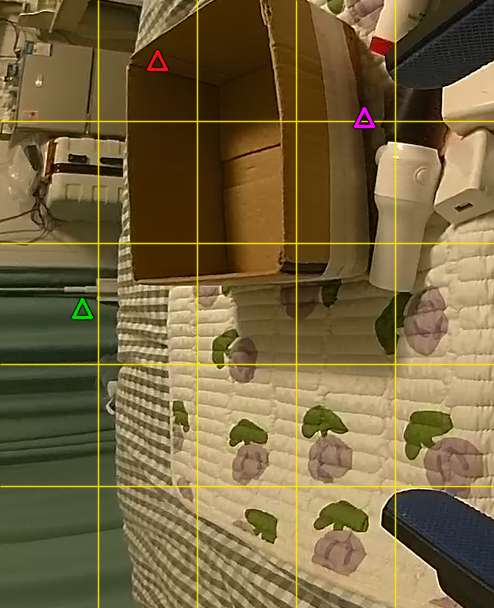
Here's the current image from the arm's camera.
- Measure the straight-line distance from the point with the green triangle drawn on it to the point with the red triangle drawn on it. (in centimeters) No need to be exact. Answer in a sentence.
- The 3D distance between the point with the green triangle drawn on it and the point with the red triangle drawn on it comes to 201 cm.
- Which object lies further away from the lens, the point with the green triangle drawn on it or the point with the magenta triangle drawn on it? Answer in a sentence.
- Of the point with the green triangle drawn on it and the point with the magenta triangle drawn on it, the more remote from the camera is the point with the green triangle drawn on it.
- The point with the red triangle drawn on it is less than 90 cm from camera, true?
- yes
